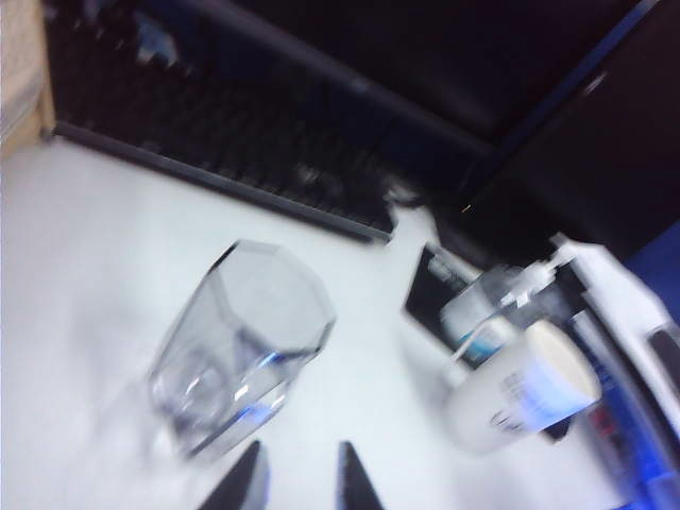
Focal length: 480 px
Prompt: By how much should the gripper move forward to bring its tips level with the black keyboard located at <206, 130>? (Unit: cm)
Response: For the fingertips to be even with the black keyboard located at <206, 130>, the arm must advance 41.2 cm.

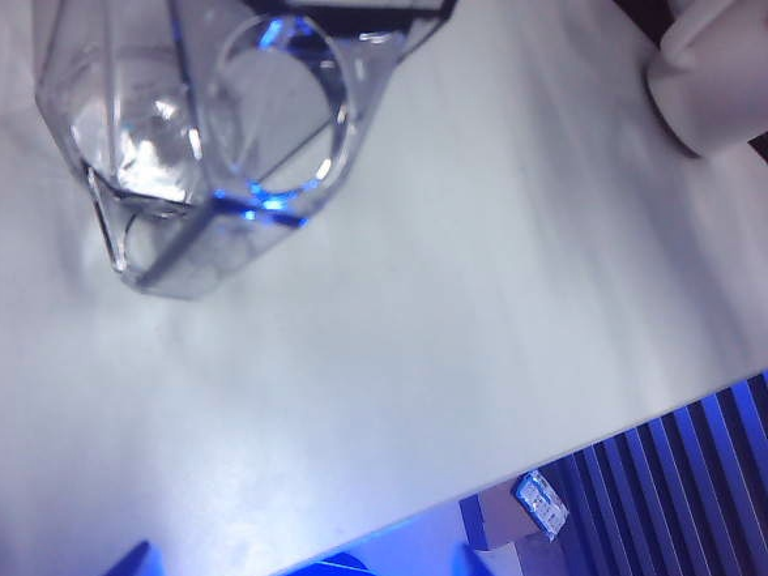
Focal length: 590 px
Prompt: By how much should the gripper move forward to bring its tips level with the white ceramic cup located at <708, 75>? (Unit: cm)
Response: For the fingertips to be even with the white ceramic cup located at <708, 75>, the arm must advance 26.8 cm.

